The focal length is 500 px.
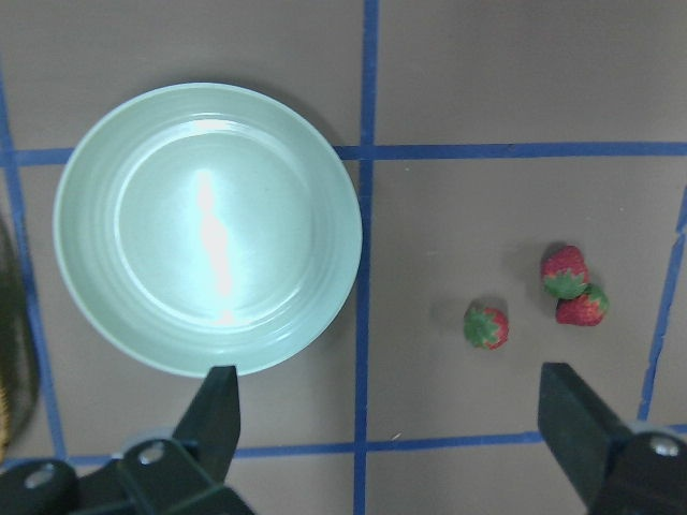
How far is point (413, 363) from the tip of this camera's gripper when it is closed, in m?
0.241

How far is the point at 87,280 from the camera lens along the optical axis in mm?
334

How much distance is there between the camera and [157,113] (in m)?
0.311

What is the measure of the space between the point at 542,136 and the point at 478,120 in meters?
0.048

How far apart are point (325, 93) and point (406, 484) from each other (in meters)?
0.322

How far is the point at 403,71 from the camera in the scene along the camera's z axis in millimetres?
329

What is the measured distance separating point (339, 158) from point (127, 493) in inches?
10.90

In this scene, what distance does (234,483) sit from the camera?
414 millimetres

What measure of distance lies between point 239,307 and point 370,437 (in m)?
0.155

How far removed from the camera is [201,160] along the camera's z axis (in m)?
0.332

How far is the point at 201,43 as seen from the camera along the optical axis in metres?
0.317

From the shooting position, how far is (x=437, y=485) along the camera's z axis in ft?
1.405

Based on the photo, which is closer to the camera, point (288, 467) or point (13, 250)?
point (13, 250)

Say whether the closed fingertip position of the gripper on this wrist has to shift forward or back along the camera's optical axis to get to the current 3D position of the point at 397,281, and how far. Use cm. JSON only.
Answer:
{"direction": "forward", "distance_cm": 21.3}

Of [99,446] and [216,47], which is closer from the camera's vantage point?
[216,47]

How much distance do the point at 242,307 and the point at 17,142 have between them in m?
0.182

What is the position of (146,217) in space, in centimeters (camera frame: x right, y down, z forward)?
(-13.9, -2.6, 34.0)

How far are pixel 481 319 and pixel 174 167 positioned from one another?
0.777 feet

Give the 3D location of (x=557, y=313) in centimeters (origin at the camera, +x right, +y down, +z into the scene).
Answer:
(15.4, 4.3, 37.7)

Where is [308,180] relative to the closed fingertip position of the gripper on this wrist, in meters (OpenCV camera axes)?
(-0.041, -0.089, 0.178)

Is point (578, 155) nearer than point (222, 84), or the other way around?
point (222, 84)

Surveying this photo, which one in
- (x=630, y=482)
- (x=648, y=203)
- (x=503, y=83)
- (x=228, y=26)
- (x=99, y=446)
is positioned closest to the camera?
(x=630, y=482)

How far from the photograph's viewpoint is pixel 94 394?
0.383m

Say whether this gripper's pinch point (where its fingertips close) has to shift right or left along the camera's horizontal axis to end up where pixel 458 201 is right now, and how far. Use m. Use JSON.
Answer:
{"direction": "right", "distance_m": 0.065}

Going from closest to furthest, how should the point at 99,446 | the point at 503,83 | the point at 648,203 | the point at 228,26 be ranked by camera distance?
1. the point at 228,26
2. the point at 503,83
3. the point at 648,203
4. the point at 99,446

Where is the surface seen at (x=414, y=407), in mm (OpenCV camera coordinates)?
(51, 122, 404)

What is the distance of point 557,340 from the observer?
1.300 ft
